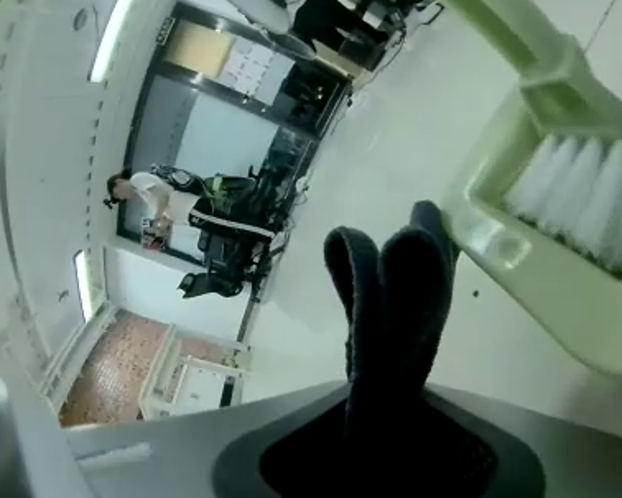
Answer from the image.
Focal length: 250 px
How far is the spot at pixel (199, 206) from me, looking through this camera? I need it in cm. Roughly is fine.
Maybe 179 centimeters.

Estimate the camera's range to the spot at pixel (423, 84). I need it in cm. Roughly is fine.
47 centimeters from the camera.

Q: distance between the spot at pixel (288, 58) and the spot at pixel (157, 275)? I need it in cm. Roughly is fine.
Roughly 354 centimeters in a straight line.

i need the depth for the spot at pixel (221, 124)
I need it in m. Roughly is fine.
It's 3.10 meters away.

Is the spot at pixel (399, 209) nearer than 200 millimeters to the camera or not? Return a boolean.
False

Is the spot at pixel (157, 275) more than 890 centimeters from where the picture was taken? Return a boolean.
False

